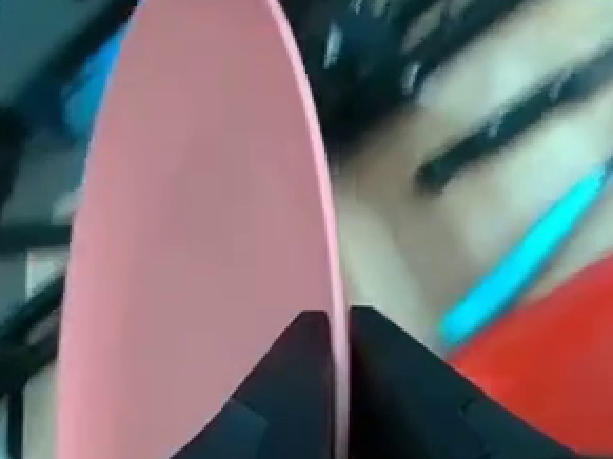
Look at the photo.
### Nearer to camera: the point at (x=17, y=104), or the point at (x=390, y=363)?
point at (x=390, y=363)

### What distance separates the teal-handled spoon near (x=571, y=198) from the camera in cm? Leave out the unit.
35.5

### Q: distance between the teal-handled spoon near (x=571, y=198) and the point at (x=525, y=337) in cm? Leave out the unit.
7.6

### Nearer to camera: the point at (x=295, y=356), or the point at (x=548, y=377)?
point at (x=295, y=356)

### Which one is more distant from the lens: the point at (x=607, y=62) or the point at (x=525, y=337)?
point at (x=607, y=62)

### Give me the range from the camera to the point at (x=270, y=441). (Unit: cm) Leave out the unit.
6.5

